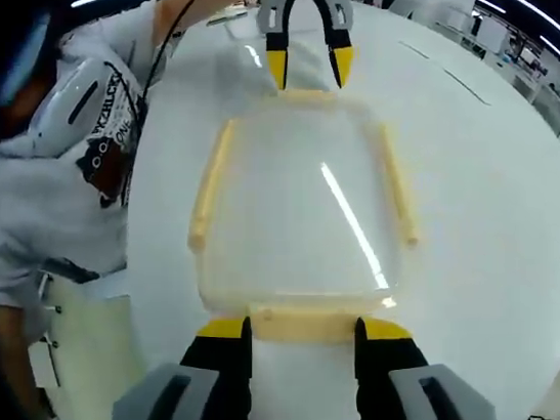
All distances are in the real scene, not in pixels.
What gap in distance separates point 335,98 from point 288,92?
2.16 inches

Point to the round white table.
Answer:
(497, 202)

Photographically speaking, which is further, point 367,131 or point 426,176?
point 367,131

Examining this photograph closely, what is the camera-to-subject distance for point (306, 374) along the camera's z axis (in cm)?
9.9

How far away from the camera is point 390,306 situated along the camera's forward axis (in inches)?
4.45

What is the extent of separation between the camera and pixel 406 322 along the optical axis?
0.106 meters

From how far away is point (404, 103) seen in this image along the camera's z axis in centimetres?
21.1

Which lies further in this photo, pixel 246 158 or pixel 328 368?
pixel 246 158

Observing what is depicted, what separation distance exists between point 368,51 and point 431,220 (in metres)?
0.356

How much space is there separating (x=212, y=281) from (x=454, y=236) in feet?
0.604

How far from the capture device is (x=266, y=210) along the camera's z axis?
0.154 meters

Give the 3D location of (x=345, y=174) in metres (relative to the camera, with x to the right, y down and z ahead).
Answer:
(0.051, -0.028, 0.163)

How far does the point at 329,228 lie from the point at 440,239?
0.089 metres

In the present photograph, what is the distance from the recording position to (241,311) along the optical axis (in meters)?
0.122

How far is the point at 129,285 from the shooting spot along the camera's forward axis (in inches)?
5.29

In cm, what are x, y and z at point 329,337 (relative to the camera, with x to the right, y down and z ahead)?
(2.8, 7.6, 11.1)

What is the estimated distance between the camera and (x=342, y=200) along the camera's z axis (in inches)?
5.99

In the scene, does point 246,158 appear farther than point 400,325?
Yes
